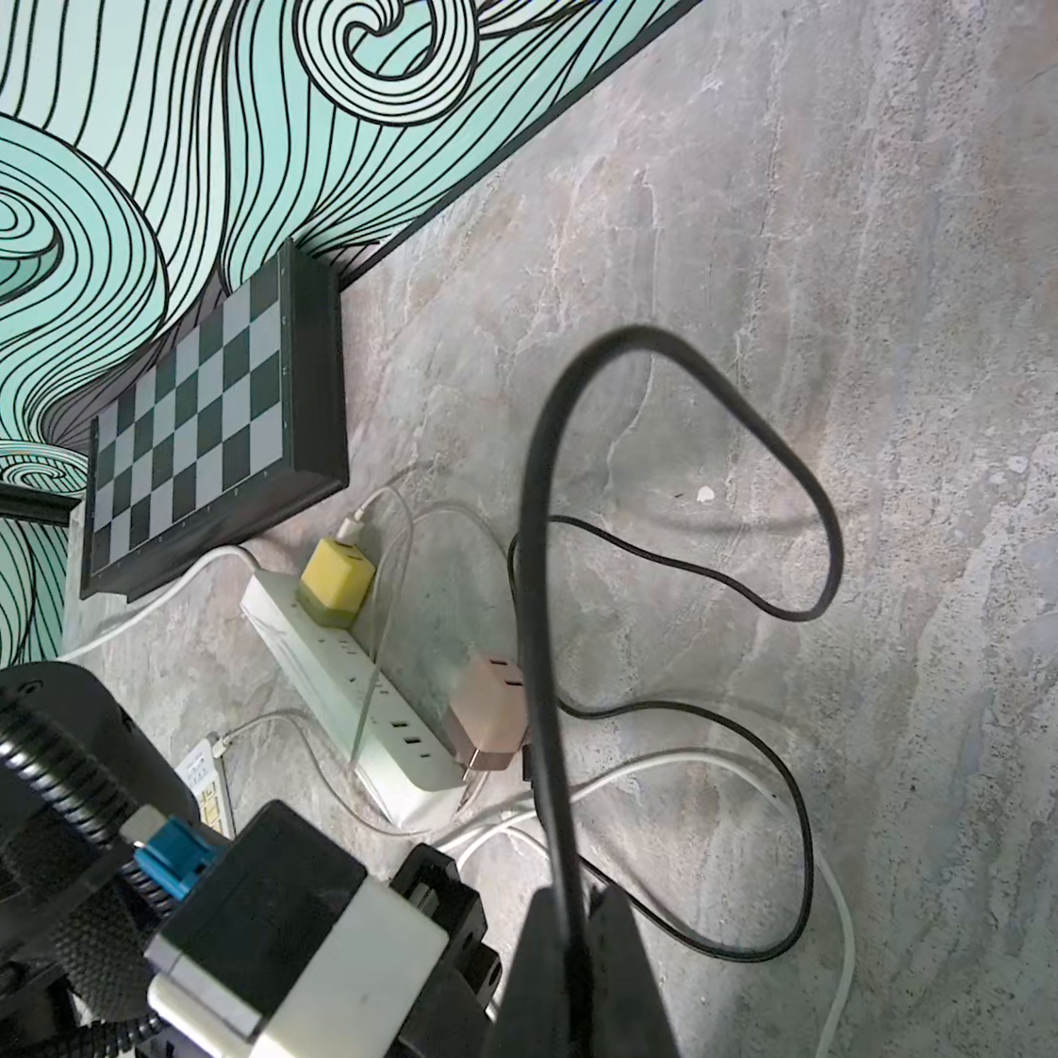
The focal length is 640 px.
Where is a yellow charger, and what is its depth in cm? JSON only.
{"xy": [337, 581], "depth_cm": 41.7}
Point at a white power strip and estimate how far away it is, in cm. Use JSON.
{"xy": [355, 675], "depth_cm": 39.1}
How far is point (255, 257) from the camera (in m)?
0.510
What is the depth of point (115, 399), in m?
0.648
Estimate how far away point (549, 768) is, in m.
0.086
